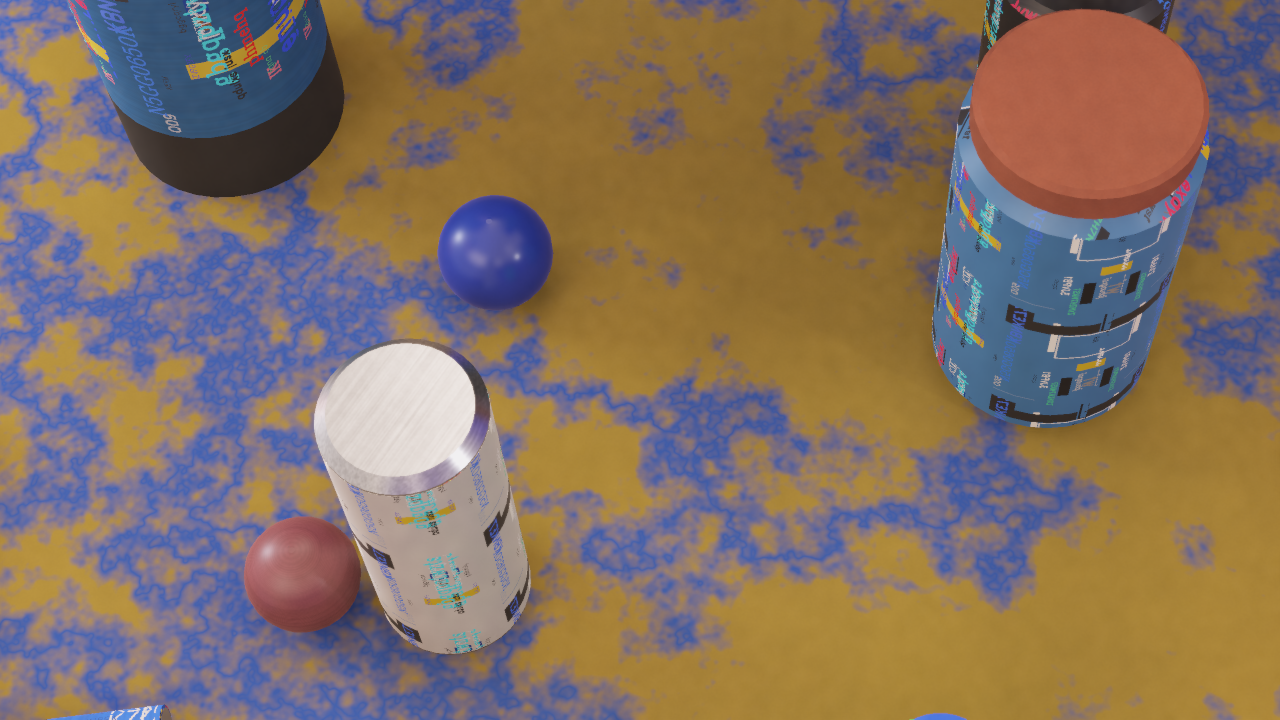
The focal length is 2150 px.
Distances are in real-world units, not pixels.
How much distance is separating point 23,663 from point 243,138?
210 mm

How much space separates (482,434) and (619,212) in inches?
8.34

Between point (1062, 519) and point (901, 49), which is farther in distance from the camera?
point (901, 49)

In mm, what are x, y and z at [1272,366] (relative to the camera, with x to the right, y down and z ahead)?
(230, 2, 782)

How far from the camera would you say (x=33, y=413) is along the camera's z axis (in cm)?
80.0

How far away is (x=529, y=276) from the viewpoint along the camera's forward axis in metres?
0.785

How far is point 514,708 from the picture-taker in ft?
2.405

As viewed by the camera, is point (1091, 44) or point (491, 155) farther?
point (491, 155)

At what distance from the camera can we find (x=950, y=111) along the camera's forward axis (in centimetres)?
84.5

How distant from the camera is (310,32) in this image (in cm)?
80.5

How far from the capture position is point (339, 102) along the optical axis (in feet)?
2.803

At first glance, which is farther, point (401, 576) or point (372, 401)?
point (401, 576)

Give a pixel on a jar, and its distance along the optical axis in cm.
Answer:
(1066,214), 65.5 cm

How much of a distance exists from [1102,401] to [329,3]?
1.174 ft

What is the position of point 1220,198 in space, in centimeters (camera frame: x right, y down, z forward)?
(22.1, -6.2, 81.9)

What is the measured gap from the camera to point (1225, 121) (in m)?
0.836

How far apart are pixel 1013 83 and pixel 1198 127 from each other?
0.057 metres

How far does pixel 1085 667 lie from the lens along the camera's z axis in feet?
2.393
